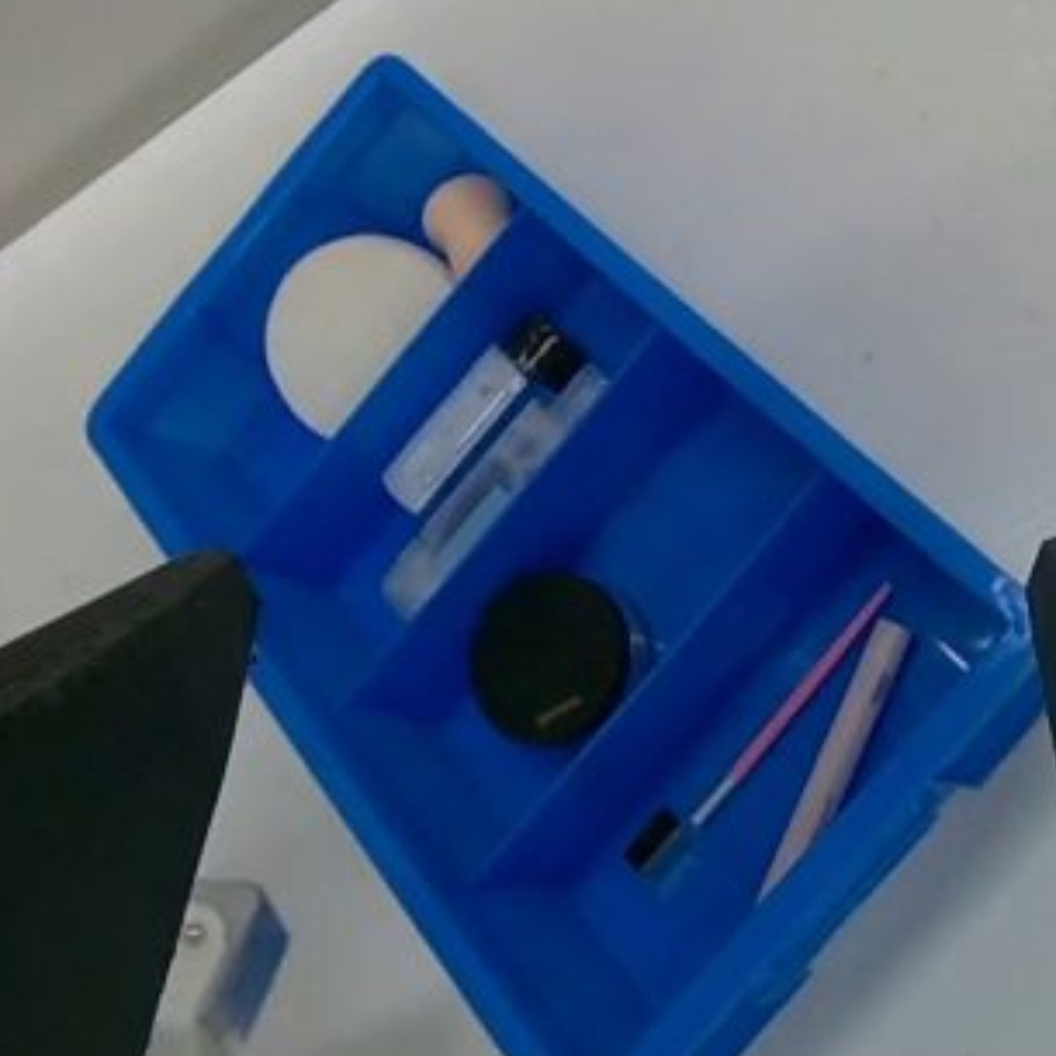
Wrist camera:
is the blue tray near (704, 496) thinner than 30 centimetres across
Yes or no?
Yes.

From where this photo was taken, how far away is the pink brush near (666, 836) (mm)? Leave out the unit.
465

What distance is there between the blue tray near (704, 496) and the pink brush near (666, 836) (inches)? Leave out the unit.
4.7

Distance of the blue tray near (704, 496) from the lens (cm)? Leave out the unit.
50.0

